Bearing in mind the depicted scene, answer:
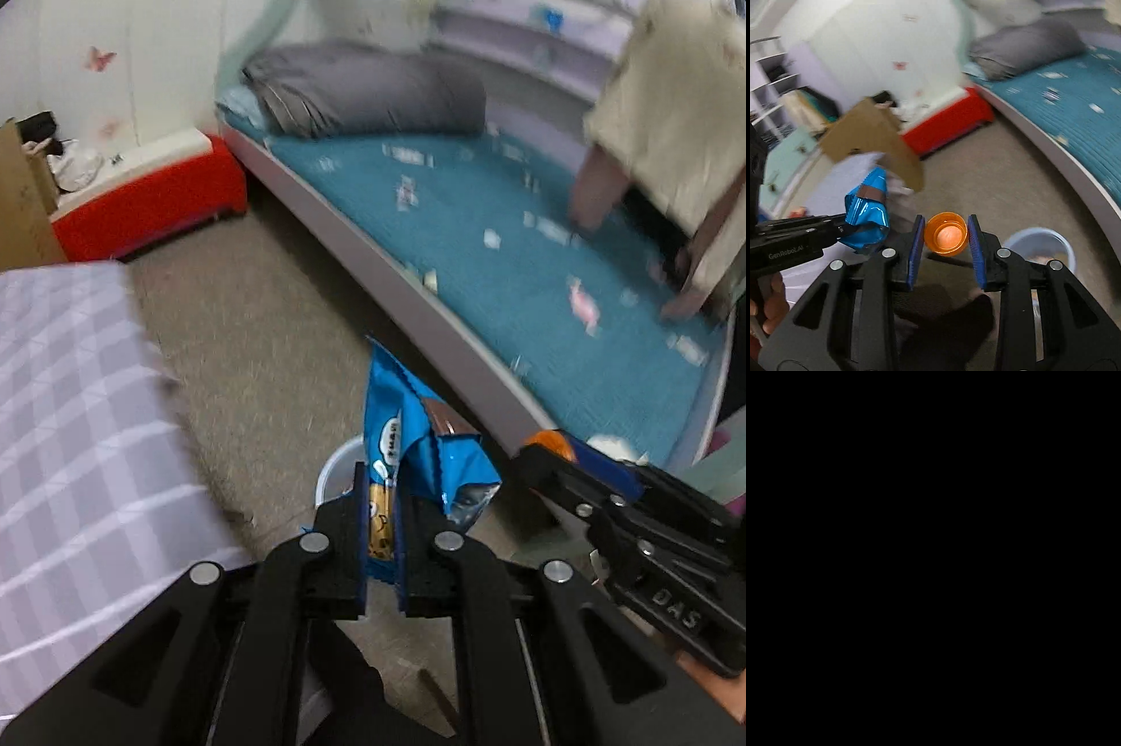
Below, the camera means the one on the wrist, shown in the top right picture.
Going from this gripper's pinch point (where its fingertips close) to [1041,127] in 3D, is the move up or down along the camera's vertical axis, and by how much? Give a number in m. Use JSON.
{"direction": "up", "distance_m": 0.242}

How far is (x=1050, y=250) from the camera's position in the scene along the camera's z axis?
1.755 ft

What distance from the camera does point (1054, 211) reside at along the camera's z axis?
0.711m

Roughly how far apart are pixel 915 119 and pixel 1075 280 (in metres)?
1.601

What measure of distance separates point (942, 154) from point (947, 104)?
461mm

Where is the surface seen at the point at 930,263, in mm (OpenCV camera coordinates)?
(-30, 444, 935)

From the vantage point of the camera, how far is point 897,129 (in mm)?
1472

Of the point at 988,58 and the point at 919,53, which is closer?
the point at 988,58

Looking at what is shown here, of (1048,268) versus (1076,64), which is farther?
(1076,64)

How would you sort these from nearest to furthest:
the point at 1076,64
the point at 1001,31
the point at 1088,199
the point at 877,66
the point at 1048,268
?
the point at 1048,268, the point at 1088,199, the point at 1076,64, the point at 1001,31, the point at 877,66

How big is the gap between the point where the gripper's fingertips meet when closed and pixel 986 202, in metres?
0.922

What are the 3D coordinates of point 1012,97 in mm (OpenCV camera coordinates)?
(393, -451, 762)

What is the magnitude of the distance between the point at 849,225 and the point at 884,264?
0.083 meters

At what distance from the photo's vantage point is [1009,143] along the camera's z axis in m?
1.201

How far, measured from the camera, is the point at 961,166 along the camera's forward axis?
53.00 inches

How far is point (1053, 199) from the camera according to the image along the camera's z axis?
2.464ft

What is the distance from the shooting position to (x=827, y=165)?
1163 millimetres

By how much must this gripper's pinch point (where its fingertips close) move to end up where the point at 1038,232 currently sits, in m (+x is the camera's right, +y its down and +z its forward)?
(0.317, 0.127, 0.348)

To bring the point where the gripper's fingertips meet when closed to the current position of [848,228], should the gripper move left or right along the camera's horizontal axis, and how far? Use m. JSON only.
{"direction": "left", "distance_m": 0.085}

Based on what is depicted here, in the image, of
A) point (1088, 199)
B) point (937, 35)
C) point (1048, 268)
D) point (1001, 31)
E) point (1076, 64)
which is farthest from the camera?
point (937, 35)

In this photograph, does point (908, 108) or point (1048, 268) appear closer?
point (1048, 268)

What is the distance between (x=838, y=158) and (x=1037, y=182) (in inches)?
54.05

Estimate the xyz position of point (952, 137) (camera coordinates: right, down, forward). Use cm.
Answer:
(15.1, -43.3, 153.9)

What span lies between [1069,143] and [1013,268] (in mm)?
533

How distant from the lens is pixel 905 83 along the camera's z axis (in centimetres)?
149.9

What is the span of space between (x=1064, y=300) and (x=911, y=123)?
1.586m

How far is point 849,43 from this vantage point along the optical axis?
113.0 cm
